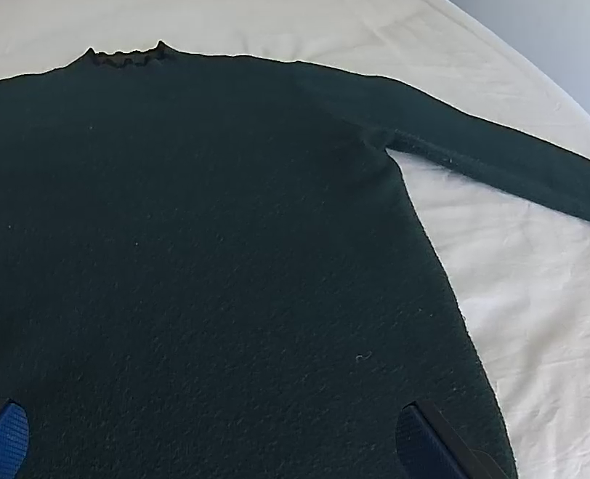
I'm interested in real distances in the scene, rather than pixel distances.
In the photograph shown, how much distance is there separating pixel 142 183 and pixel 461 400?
36.5 cm

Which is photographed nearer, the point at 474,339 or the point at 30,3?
the point at 474,339

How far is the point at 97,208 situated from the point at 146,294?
0.118 metres

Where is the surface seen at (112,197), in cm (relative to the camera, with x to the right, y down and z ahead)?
(-17.9, -4.4, 42.0)

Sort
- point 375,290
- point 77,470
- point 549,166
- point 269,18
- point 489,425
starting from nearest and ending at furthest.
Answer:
point 77,470 < point 489,425 < point 375,290 < point 549,166 < point 269,18

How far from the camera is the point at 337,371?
32.8 cm

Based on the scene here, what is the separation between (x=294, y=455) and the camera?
277mm

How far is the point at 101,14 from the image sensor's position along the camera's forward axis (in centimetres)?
89.0

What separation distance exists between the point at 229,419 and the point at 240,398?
0.018 metres

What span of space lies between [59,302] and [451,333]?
0.333 metres

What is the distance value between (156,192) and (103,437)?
25.5 cm

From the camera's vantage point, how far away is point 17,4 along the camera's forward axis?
3.177 ft

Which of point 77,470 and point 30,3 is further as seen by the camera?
point 30,3

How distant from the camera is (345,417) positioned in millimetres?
303

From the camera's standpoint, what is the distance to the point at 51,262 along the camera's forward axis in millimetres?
345

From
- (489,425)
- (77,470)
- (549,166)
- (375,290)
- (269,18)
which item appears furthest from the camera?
(269,18)

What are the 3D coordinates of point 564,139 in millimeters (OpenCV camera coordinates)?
(516, -192, 715)

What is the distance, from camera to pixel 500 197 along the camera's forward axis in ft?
1.821

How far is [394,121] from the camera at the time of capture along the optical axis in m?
0.610

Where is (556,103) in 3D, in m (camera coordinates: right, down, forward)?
(0.597, -0.306, 0.845)

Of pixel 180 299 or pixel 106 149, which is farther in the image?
pixel 106 149

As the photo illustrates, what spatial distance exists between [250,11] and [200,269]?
31.10 inches

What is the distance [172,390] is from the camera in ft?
0.956
